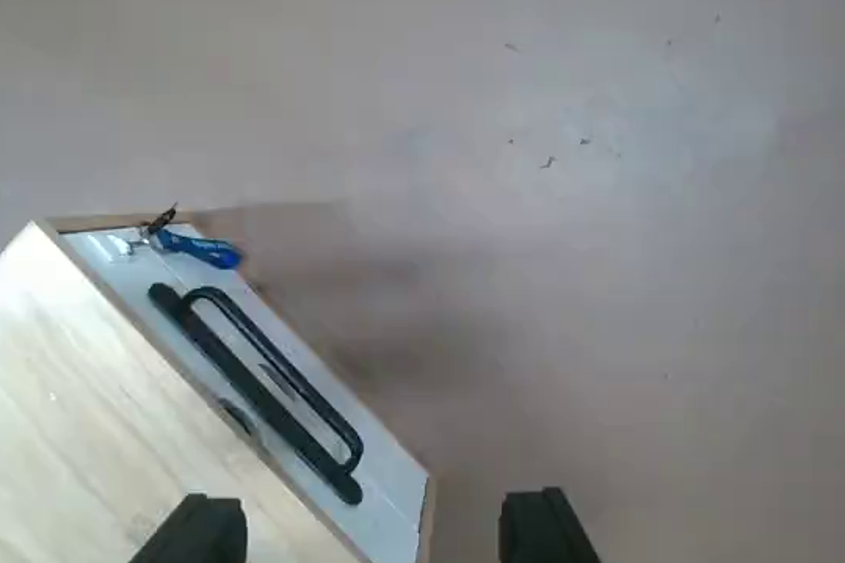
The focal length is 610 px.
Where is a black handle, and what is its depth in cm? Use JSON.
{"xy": [176, 306], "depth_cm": 40.8}
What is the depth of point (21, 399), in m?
0.375
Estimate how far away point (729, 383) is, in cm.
54.3
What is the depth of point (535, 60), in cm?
50.6
